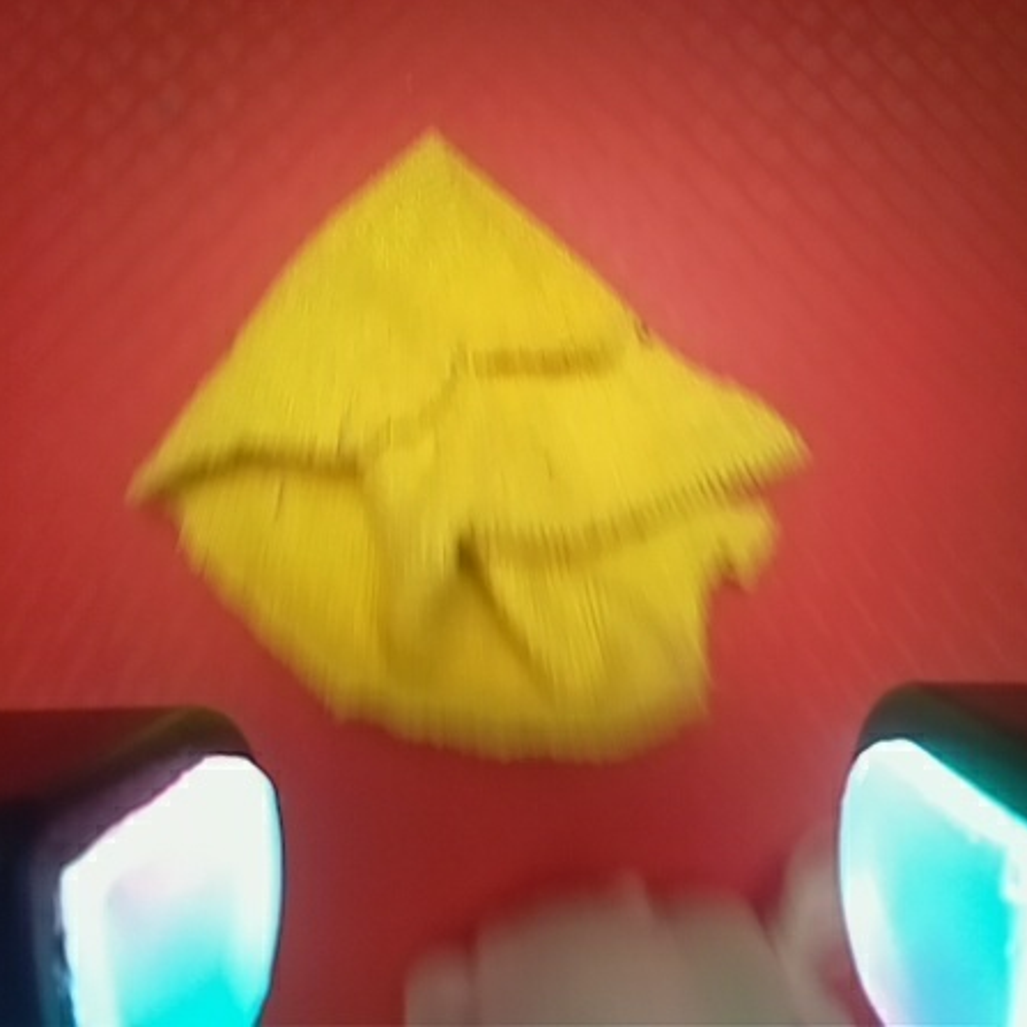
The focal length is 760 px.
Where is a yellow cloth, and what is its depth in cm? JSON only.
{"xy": [472, 513], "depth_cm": 16.7}
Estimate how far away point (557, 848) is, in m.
0.176
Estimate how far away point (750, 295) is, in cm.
18.6
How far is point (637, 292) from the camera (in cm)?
18.2
